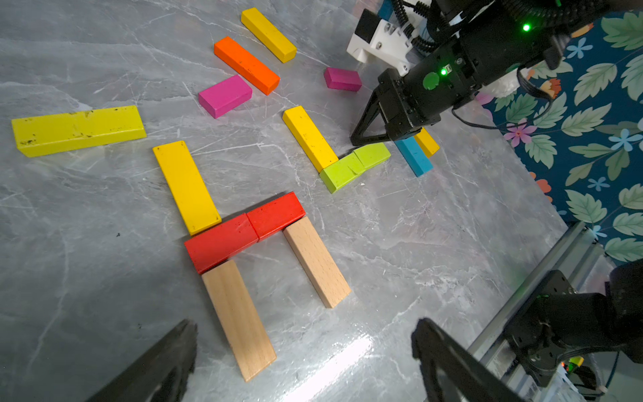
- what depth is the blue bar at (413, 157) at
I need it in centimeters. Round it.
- 36 centimetres
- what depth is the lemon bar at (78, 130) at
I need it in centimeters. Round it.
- 20 centimetres
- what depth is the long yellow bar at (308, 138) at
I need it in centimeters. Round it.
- 30 centimetres
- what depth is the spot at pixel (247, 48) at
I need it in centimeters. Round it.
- 34 centimetres
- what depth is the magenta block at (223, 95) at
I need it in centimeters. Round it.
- 27 centimetres
